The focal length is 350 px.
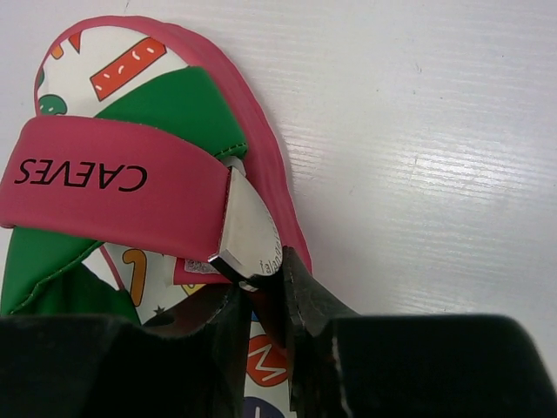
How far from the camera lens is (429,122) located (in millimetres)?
163

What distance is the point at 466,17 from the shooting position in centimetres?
15.7

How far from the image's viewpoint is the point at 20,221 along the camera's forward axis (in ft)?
0.357

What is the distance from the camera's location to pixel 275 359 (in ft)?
0.476

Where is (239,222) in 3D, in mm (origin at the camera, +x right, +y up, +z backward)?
(-13, -4, -110)

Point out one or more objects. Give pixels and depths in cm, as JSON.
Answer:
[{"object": "flip-flop", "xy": [113, 174], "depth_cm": 10.9}]

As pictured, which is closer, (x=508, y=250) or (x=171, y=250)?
(x=171, y=250)

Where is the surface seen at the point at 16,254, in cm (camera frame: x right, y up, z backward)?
(-9.0, -1.5, -11.6)

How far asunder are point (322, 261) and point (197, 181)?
0.090m

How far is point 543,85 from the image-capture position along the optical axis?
0.152 m

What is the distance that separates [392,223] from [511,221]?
54 millimetres

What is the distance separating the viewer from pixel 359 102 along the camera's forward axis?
0.556 feet

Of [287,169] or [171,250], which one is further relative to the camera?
[287,169]

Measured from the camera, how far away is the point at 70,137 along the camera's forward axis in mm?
117

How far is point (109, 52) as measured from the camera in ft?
0.526

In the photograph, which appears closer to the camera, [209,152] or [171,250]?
[171,250]

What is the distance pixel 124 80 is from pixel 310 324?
144mm
